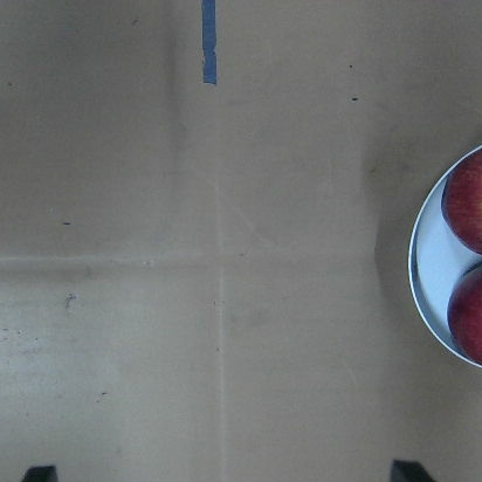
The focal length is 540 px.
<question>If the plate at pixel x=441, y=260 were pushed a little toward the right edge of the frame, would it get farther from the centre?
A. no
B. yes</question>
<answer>B.</answer>
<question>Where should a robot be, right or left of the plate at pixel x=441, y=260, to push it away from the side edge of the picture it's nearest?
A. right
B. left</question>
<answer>A.</answer>
